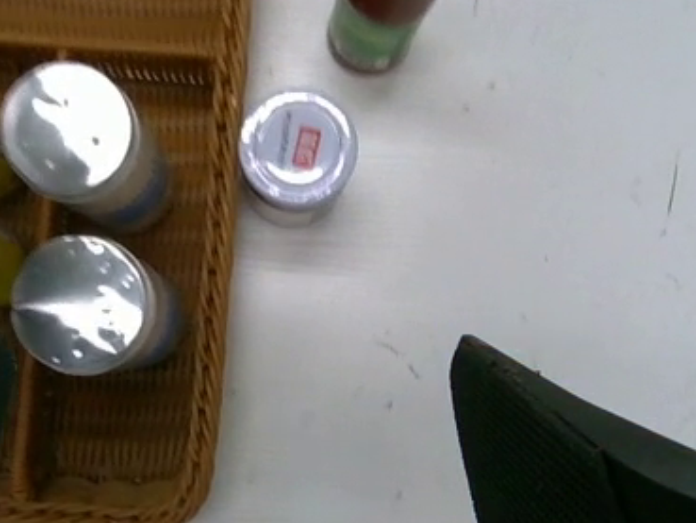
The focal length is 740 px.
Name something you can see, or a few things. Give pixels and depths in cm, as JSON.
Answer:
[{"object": "silver-topped cylinders", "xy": [95, 306], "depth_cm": 29.9}, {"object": "white-lidded jar", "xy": [298, 155], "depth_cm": 37.9}]

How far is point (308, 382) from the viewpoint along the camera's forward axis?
0.466 metres

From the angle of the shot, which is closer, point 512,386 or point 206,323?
point 512,386

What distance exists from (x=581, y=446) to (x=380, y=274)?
382mm

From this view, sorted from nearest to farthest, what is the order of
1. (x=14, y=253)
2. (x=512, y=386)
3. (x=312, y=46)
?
(x=512, y=386) < (x=14, y=253) < (x=312, y=46)

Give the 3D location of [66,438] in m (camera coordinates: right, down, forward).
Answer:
(-0.173, 0.110, 0.437)

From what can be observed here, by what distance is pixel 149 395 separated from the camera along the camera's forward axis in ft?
1.465

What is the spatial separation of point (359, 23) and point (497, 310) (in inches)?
7.77

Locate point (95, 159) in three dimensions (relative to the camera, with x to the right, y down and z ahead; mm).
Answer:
(-108, -44, 307)

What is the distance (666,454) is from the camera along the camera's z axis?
93mm

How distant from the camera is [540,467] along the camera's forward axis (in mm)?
106

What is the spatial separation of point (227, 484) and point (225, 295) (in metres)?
0.132

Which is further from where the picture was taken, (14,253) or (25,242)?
(25,242)

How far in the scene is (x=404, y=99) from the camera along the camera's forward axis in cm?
48.5

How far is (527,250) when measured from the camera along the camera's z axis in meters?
0.487

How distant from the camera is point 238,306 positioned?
464mm

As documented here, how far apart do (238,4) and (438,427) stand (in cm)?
28.2

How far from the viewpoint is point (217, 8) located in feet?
1.530
